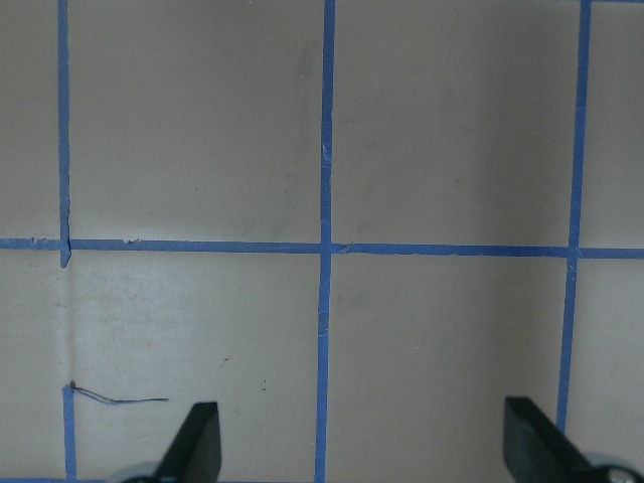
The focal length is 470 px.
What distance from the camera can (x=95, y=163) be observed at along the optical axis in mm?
437

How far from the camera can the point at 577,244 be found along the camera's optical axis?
45.1 centimetres

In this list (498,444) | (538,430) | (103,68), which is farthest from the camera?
(498,444)

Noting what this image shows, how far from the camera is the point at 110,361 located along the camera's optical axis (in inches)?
17.90

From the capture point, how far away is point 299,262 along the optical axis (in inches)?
17.66

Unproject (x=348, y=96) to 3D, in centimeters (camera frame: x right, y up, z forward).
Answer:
(2.3, 13.5, 43.5)

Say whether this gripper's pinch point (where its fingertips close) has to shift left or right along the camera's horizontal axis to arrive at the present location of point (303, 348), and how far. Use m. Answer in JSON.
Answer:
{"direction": "left", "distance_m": 0.032}

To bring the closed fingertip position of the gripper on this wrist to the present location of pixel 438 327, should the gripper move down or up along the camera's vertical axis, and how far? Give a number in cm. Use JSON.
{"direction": "down", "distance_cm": 2.6}

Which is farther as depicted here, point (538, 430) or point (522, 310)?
point (522, 310)

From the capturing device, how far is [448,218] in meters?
0.45

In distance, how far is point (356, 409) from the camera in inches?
18.23

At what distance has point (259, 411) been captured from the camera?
46.2 centimetres

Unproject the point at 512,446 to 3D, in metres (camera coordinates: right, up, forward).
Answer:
(0.056, -0.061, 0.138)

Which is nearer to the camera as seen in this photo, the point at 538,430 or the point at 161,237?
the point at 538,430

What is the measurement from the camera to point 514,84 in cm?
43.6

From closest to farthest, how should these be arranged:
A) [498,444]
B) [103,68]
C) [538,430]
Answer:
[538,430] → [103,68] → [498,444]

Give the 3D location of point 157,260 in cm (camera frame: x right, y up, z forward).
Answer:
(-15.9, -1.8, 44.6)

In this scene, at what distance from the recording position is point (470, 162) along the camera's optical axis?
1.451 feet

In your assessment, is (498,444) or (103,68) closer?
(103,68)

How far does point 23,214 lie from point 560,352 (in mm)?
535

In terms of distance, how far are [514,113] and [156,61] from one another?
0.34 m

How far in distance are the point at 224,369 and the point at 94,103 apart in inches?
11.01

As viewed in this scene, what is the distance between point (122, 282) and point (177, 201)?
94 mm

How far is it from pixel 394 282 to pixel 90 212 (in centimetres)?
29.7

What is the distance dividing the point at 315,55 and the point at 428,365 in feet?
1.03

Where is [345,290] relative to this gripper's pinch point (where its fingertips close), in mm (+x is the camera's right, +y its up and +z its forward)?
(9, 11, 292)

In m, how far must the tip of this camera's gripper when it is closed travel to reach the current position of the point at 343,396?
0.32
